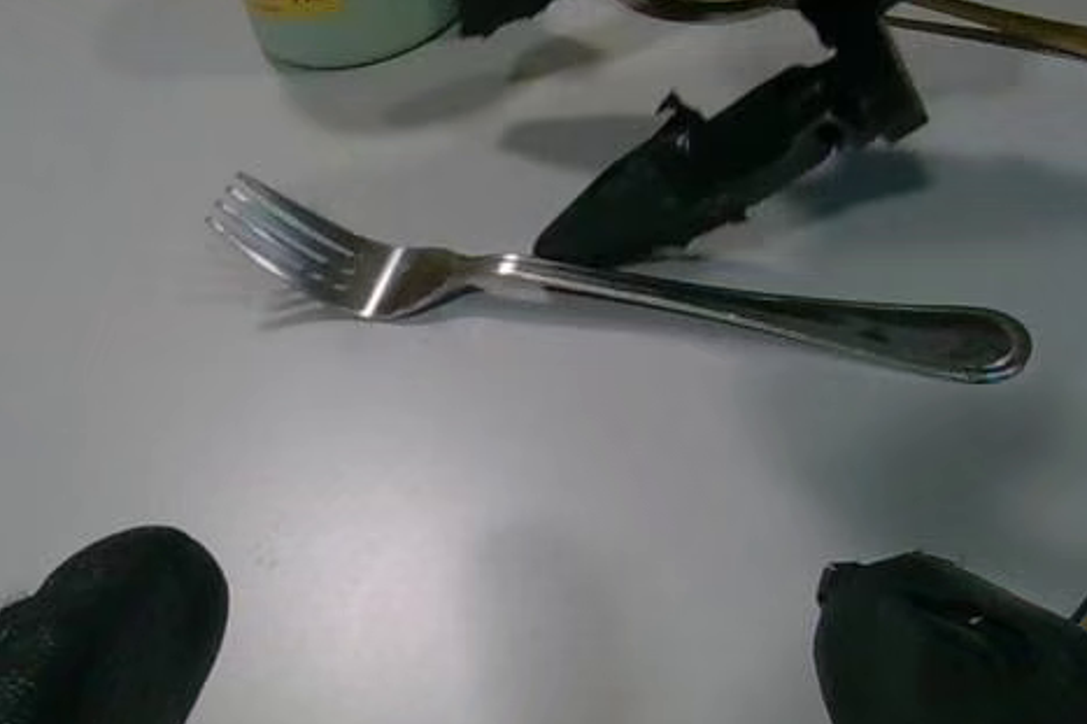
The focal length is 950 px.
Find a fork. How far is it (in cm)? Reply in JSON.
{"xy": [615, 287], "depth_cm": 22.9}
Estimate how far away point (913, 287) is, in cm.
21.5
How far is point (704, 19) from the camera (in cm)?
28.7
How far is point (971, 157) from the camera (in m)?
0.23
